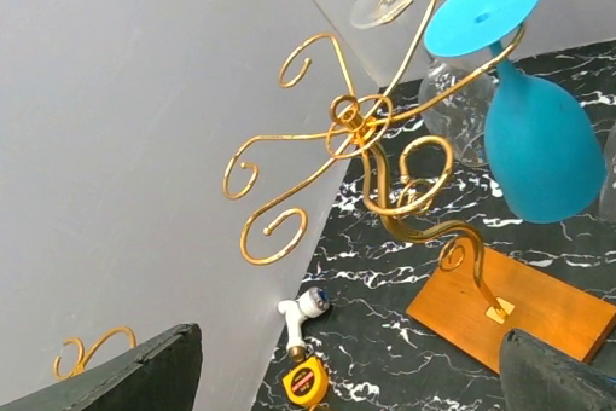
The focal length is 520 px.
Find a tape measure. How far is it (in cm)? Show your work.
Position in the image: (307, 381)
Opposite edges: (287, 396), (325, 372)
Size in pixels = √((325 − 287)² + (396 − 372)²) = 45 px
Actual size ≈ 6.1 cm
Distance = focal length × actual size / size in pixels = 520 × 6.1 / 45 = 70.5 cm
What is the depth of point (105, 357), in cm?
59.1
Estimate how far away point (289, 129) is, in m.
0.800
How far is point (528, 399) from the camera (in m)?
0.125
